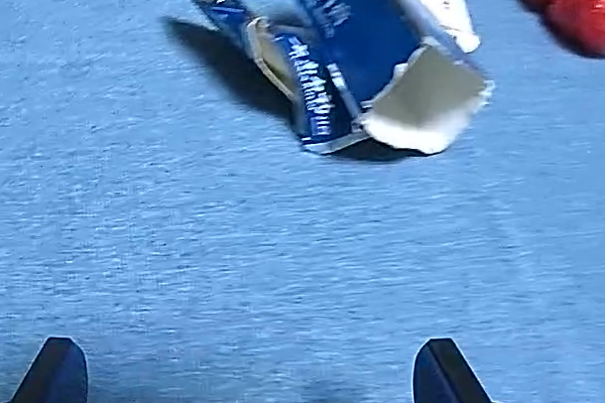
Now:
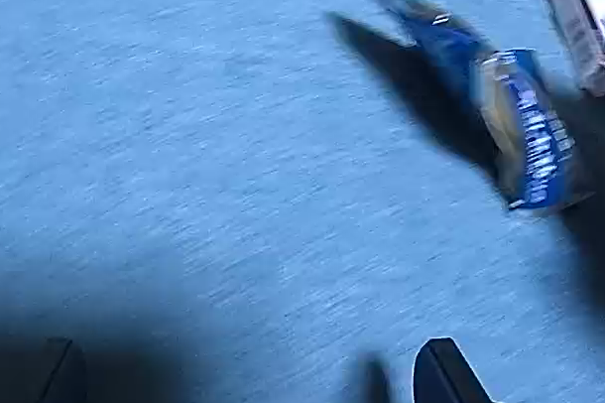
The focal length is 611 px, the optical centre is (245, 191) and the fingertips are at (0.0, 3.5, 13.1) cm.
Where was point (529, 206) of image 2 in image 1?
[316, 141]
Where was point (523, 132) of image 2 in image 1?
[297, 77]
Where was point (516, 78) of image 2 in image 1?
[287, 35]
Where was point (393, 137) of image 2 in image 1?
[198, 102]
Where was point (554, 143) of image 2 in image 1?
[330, 85]
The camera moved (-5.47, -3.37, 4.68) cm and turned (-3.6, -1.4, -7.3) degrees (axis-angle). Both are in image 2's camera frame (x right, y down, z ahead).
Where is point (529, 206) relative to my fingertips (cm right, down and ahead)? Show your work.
In image 1: (316, 141)
Lens distortion: too large to triangulate
Depth by eye ≈ 17.9 cm
Right of the camera ≈ 9.0 cm
Down from the camera ≈ 0.5 cm
From the fingertips = (right, down, depth) - fingertips = (9.0, 0.5, 17.9) - (0.0, 3.5, 13.1) = (9.0, -3.0, 4.8) cm
Between the fingers? no
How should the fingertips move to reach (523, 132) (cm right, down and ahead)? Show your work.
In image 1: (297, 77)
Lens distortion: too large to triangulate
Depth by eye ≈ 16.2 cm
Right of the camera ≈ 8.0 cm
Down from the camera ≈ -1.7 cm
From the fingertips = (right, down, depth) - fingertips = (8.0, -1.7, 16.2) - (0.0, 3.5, 13.1) = (8.0, -5.2, 3.1) cm
Between the fingers? no
